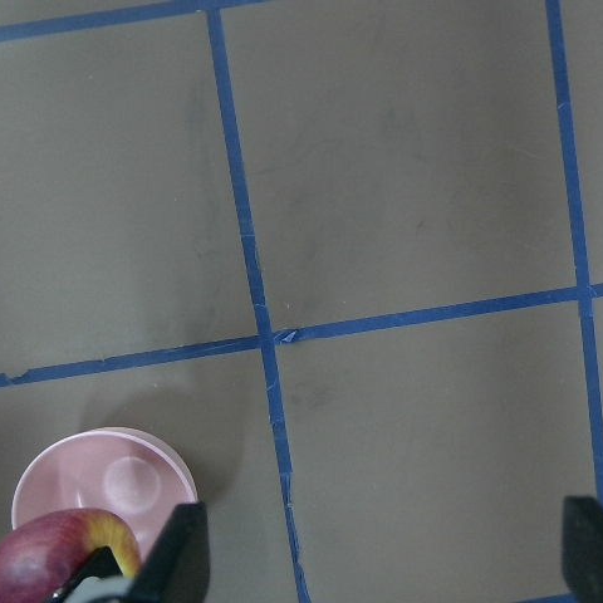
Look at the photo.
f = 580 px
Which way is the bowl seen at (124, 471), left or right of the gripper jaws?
Left.

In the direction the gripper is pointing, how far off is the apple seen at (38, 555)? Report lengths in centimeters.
Roughly 11 centimeters.

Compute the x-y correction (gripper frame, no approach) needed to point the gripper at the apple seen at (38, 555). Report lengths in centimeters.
Left by 16 centimeters; down by 8 centimeters.

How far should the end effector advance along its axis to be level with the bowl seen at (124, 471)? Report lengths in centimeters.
Roughly 26 centimeters.

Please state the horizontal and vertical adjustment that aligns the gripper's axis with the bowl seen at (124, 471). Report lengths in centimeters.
Left by 17 centimeters; down by 9 centimeters.

